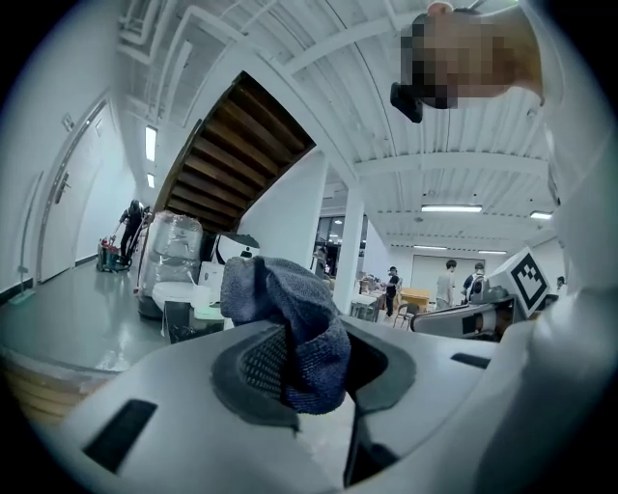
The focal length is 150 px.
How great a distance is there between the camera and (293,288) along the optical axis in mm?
88

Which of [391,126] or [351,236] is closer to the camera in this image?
[391,126]

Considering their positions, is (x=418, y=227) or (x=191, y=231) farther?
(x=418, y=227)

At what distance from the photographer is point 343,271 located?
211.9 cm

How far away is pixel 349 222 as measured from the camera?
89.06 inches

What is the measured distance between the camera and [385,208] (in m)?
3.27

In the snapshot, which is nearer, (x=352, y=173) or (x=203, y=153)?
(x=203, y=153)

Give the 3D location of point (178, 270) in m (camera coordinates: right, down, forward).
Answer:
(-1.285, 0.243, 1.142)

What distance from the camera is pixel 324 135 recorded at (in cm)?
142.9

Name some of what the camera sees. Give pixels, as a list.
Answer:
- cloth [290, 318]

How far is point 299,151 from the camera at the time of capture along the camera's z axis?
5.936 ft

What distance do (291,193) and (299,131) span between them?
83.8 cm

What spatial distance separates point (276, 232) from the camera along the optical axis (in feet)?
6.21

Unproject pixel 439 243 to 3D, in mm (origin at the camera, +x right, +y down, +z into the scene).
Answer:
(4245, -80, 3785)

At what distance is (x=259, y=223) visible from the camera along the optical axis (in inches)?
84.69

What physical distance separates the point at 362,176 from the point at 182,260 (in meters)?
2.73

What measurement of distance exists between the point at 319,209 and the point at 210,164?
1572mm

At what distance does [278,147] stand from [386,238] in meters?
4.50
